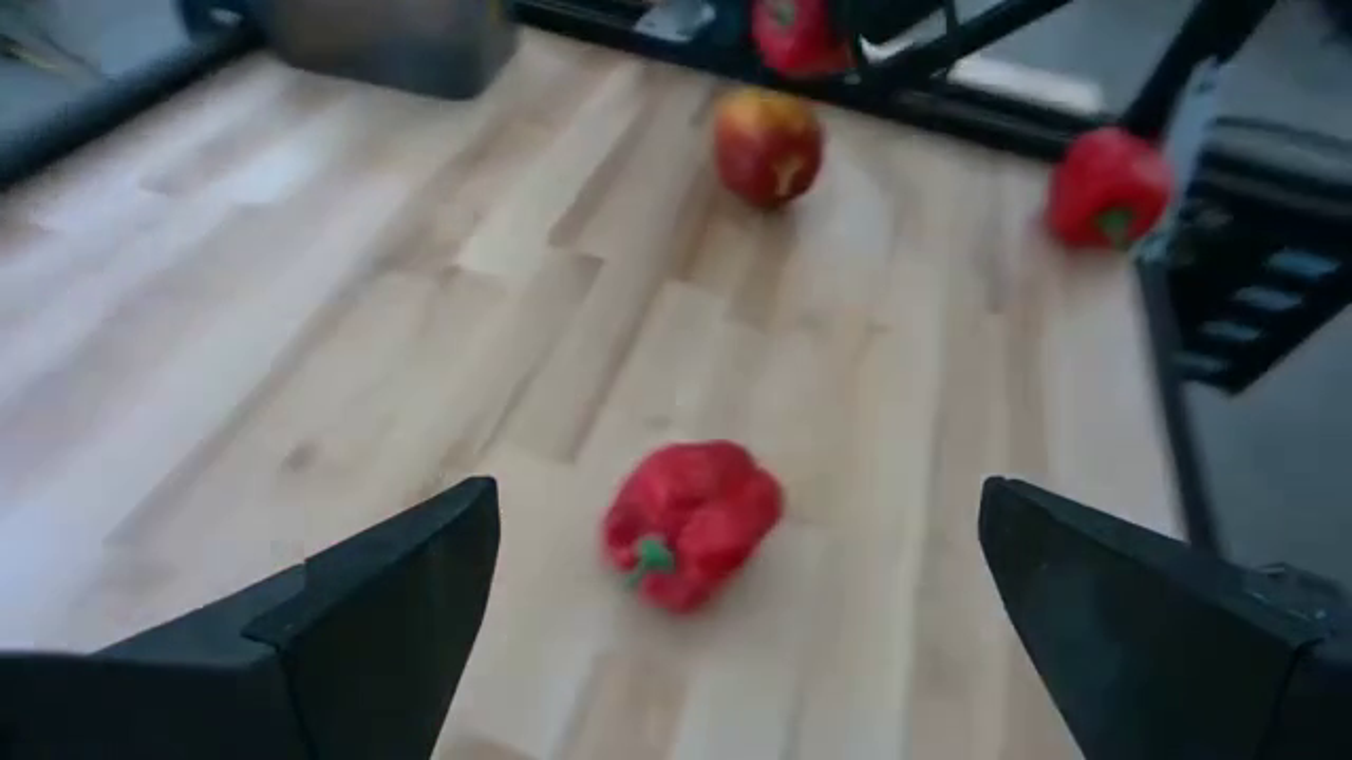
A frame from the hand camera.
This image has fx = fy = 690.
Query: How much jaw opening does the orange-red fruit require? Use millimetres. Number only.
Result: 73
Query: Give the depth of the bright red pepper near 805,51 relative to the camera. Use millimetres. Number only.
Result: 464
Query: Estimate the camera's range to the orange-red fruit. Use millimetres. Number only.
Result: 460
